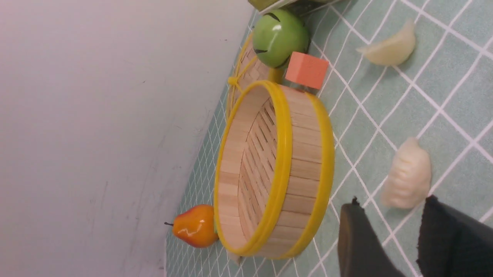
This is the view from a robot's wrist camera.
wondering how long the dumpling seen at (408, 174) is
Measure in millimeters.
=> 49
Of the two, the steamer seen at (304, 169) and the dumpling seen at (408, 174), which is closest to the camera?
=> dumpling
